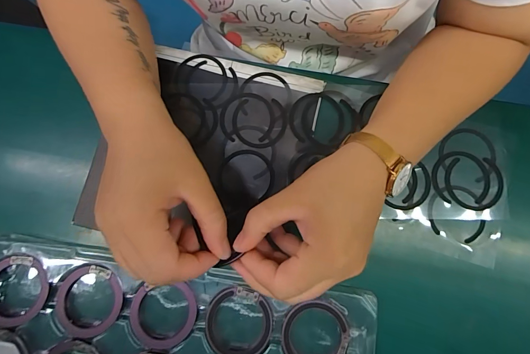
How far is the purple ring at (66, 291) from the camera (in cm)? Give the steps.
Opposite edges: (89, 263), (89, 340)
Actual span ≈ 6.8 cm
Span in pixels = 340 − 263 = 77 px
Focal length ≈ 320 px
Depth = focal length × actual span ÷ span in pixels = 320 × 6.8 ÷ 77 = 28.3 cm
